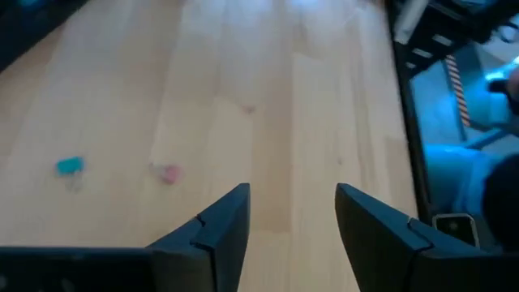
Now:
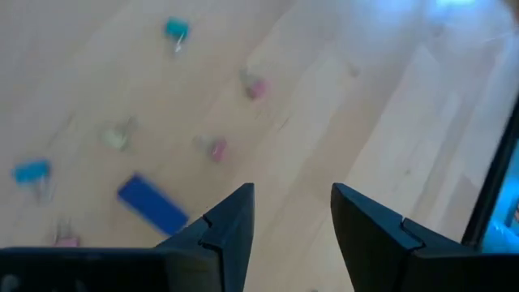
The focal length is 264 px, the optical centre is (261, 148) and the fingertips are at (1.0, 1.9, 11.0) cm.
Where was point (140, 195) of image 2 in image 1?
out of view
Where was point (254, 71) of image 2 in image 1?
[161, 161]
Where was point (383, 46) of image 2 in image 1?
[263, 70]
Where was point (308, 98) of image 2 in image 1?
[221, 154]
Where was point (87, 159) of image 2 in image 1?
out of view
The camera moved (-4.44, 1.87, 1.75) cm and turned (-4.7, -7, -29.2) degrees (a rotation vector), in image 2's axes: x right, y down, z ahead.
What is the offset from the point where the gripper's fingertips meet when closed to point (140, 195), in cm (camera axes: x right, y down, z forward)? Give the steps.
Match in image 1: out of view, so can't triangulate
Estimated depth ~ 17.9 cm
Right of the camera = (x - centre x) * depth / focal length = (140 - 261) * 17.9 / 264 = -8.2 cm
Down from the camera = (y - centre y) * depth / focal length = (195 - 148) * 17.9 / 264 = 3.2 cm
From the fingertips = (right, down, depth) - fingertips = (-8.2, 3.2, 17.9) - (1.0, 1.9, 11.0) = (-9.2, 1.3, 6.9) cm
Is that point where the fingertips would close? no
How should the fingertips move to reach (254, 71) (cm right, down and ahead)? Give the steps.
Match in image 1: (161, 161)
Lens distortion: small
With the camera's turn undone = (161, 161) rotated by (4.7, 7, 29.2) degrees = (206, 99)
Disparity in x = 206 - 254 = -48 px
Pixels from centre = 206 - 261 = -55 px
Depth = (focal length * move right - pixels from centre * move ahead) / disparity = (264 * (-4.44) - (-55) * 1.75) / (-48) = (-1172.16 - (-96.25)) / (-48) = -1075.91 / (-48) = 22.4 cm
Right of the camera = (x - centre x) * depth / focal length = (254 - 261) * 22.4 / 264 = -0.6 cm
Down from the camera = (y - centre y) * depth / focal length = (71 - 148) * 22.4 / 264 = -6.5 cm
From the fingertips = (right, down, depth) - fingertips = (-0.6, -6.5, 22.4) - (1.0, 1.9, 11.0) = (-1.6, -8.4, 11.4) cm
Is that point where the fingertips would close? no
